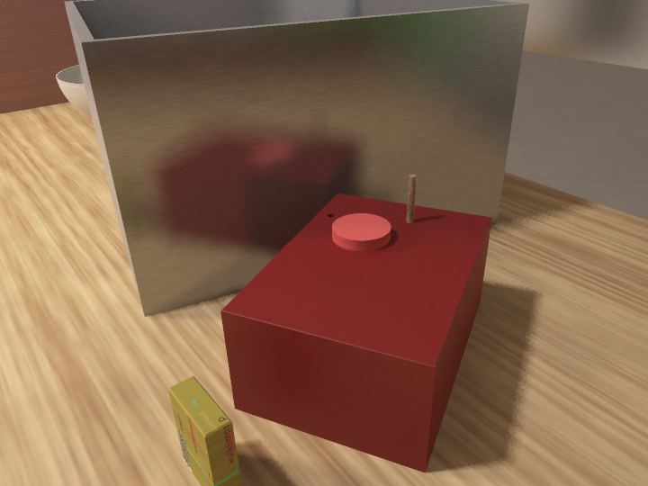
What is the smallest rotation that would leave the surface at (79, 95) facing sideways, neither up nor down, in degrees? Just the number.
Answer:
15
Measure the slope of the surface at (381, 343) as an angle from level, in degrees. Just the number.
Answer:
0
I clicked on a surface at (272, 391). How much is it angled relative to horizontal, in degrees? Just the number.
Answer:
90
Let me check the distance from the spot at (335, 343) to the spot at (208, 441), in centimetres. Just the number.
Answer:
8
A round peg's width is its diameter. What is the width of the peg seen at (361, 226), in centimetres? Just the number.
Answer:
4
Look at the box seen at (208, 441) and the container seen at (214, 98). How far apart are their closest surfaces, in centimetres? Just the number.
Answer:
15
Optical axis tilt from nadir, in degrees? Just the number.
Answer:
61
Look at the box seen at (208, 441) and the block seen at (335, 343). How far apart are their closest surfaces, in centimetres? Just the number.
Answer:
3
